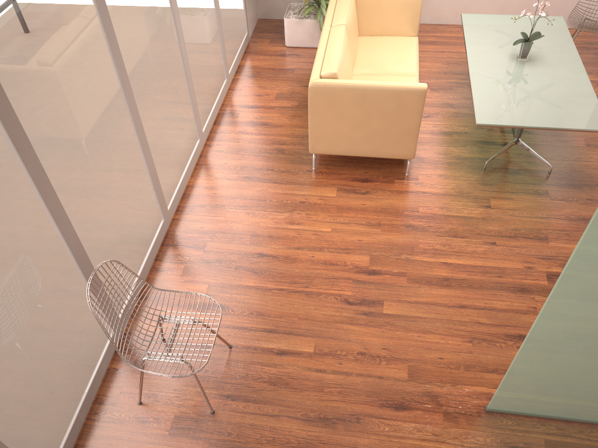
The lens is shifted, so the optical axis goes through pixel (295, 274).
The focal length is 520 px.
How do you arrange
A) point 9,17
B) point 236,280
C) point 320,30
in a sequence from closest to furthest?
point 9,17 < point 236,280 < point 320,30

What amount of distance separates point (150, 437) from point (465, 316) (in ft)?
6.82

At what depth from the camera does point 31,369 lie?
2429mm

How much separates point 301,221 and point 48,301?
2.01m

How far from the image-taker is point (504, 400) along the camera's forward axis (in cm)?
281

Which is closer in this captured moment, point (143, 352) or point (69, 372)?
point (69, 372)

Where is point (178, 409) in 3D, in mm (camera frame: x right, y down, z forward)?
(-681, 792, 3003)

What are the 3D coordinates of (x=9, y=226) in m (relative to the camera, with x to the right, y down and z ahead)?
(-1.21, -0.20, 2.19)

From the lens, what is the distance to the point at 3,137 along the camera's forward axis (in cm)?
211

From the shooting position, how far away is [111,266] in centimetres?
312

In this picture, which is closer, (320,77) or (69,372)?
(69,372)

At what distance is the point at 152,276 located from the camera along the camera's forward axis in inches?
145

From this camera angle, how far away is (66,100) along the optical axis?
8.26ft

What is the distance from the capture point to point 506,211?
3.98 meters

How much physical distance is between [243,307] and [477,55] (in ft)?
9.86

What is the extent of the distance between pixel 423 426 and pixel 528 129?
3118 mm

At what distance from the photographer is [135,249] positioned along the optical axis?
3.43m

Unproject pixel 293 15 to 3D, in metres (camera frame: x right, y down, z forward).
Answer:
(-0.02, -2.86, 5.70)

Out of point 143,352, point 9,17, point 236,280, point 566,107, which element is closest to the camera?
point 9,17

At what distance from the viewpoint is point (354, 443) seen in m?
2.84

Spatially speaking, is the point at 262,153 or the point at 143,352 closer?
the point at 143,352

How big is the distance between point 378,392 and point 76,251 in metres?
1.86

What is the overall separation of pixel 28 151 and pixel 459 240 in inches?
112
